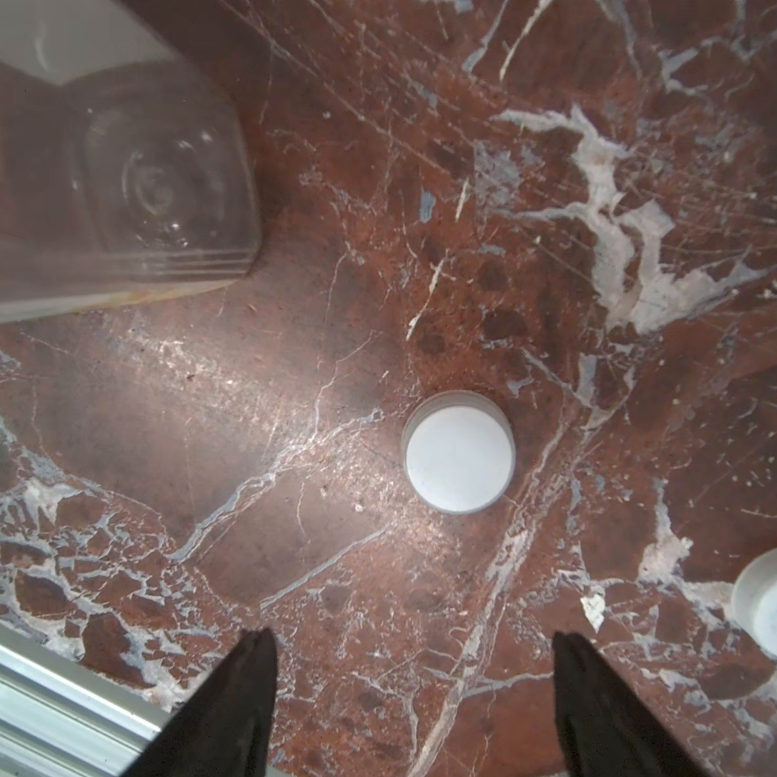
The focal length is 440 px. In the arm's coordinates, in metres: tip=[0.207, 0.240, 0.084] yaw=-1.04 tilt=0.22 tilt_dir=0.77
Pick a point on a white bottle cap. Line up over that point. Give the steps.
White bottle cap: pixel (457, 436)
Going straight down, the gripper lands at: (423, 501)
Gap right in the image ≈ 0.011 m
Gap up in the image ≈ 0.023 m
Image right, in the arm's axes = (cos(yaw), sin(yaw)) = (cos(-1.04), sin(-1.04)) = (0.506, -0.862)
Image up, in the arm's axes = (-sin(yaw), cos(yaw)) = (0.862, 0.506)
Move = gap right × image right + gap up × image up = 0.011 × (0.506, -0.862) + 0.023 × (0.862, 0.506) = (0.025, 0.002) m
Target = tip + move = (0.207, 0.240) + (0.025, 0.002) = (0.232, 0.242) m
Length of the move = √(0.025² + 0.002²) = 0.025 m
Lined up before the move (within 0.02 m)? 0.025 ≥ 0.02, so no
